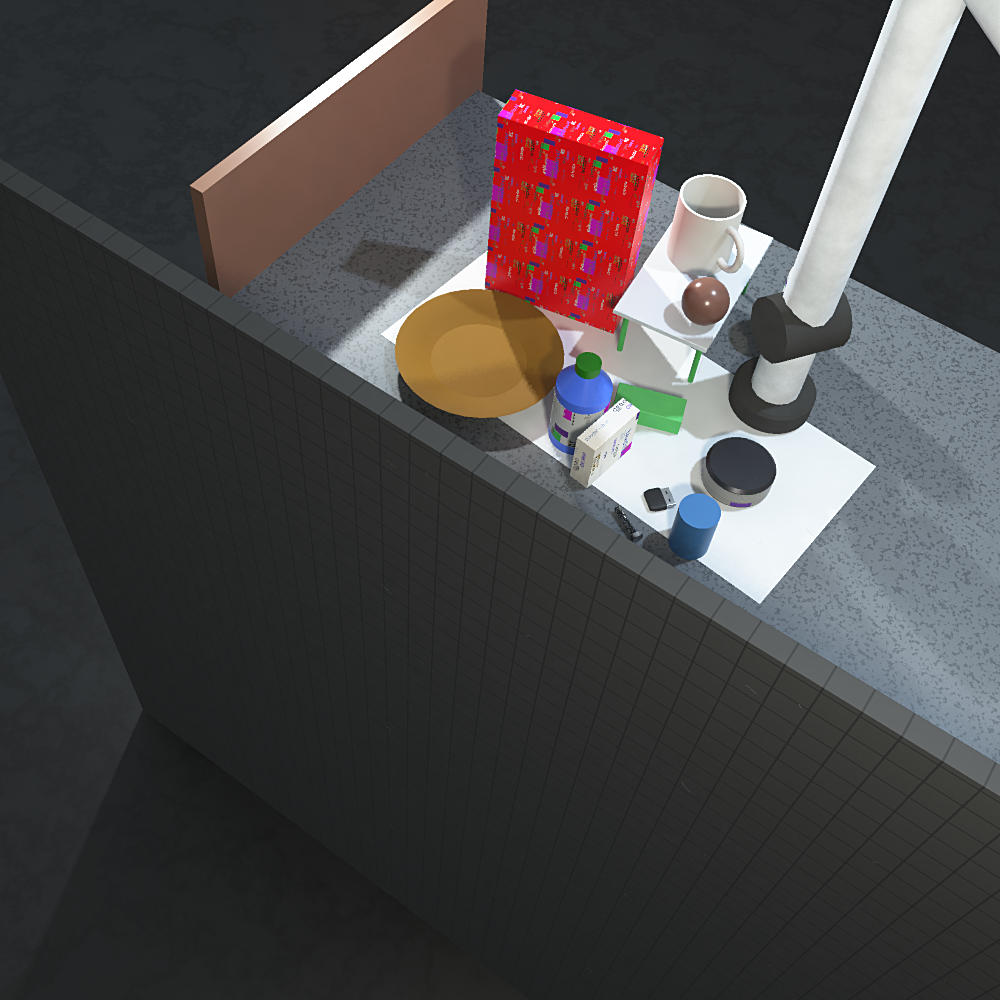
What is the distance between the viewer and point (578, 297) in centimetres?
156.5

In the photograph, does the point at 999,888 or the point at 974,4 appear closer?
the point at 999,888

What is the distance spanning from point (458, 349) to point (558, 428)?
0.634ft

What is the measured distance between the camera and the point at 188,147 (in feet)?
9.281

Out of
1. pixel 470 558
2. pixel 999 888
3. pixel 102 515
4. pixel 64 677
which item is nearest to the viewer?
pixel 999 888

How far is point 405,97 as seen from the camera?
1691 millimetres

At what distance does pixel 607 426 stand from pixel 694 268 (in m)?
0.268

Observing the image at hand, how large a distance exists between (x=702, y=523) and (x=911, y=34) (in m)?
0.538

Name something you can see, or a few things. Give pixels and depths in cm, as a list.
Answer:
- box (568, 208): 145.6 cm
- bottle (578, 400): 139.7 cm

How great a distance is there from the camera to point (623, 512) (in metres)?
1.422

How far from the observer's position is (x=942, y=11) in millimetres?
1047

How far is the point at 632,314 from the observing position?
149.2cm

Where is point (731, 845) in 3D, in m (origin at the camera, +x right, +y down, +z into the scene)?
(0.198, 0.295, 1.035)

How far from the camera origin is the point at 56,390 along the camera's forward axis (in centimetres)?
125.3

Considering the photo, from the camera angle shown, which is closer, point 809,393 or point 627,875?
point 627,875

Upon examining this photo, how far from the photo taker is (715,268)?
5.025 feet

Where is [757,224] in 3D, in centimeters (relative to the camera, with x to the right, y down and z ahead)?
(59.7, -63.8, 280.9)

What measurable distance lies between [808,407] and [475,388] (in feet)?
1.356
